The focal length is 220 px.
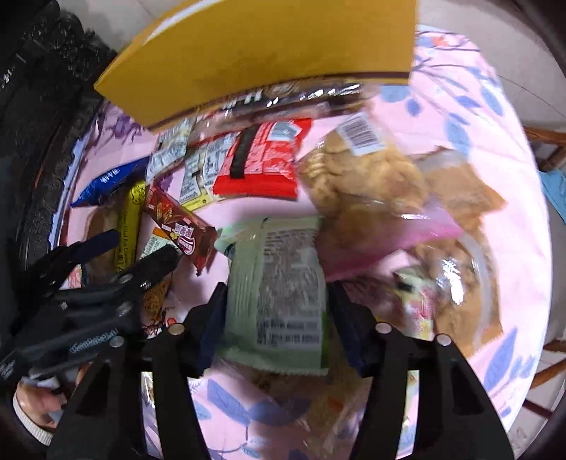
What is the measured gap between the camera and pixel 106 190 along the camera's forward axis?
0.541ft

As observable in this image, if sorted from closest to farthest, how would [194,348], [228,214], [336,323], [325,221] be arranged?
[194,348] → [336,323] → [325,221] → [228,214]

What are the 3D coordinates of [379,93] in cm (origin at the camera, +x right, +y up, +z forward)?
(9.4, 13.1, 16.1)

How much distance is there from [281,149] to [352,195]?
63 mm

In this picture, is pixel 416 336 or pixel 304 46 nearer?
pixel 416 336

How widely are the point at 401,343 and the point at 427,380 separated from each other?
0.065 ft

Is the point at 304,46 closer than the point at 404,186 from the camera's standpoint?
No

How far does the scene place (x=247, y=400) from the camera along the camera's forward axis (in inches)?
5.18

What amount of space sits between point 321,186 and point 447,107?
0.537ft

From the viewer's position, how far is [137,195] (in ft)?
0.649

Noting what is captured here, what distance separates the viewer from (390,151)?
0.106m

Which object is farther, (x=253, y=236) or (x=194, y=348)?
(x=253, y=236)

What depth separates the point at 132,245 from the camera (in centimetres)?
18.9

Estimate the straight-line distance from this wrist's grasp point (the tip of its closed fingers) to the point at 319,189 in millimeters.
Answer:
68

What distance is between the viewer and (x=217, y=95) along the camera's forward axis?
187 mm

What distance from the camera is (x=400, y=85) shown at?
0.156 m

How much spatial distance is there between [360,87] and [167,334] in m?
0.195

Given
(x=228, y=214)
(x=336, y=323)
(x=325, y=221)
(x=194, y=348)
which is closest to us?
(x=194, y=348)

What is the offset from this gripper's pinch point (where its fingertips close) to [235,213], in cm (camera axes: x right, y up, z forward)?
(-3.7, 5.1, 4.2)

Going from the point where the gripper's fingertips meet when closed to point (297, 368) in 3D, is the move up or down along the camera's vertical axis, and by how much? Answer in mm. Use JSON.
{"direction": "down", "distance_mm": 28}

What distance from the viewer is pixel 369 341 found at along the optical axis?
0.227 ft

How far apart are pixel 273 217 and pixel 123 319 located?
0.120 meters

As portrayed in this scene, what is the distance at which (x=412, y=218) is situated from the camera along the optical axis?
9.2 centimetres

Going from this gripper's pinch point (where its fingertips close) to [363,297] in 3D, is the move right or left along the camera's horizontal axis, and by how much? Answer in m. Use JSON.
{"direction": "right", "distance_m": 0.053}

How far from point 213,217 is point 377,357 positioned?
6.14 inches

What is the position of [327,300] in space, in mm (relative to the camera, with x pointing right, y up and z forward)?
(23, -34, 102)

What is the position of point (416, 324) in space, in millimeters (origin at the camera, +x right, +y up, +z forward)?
(81, -55, 103)
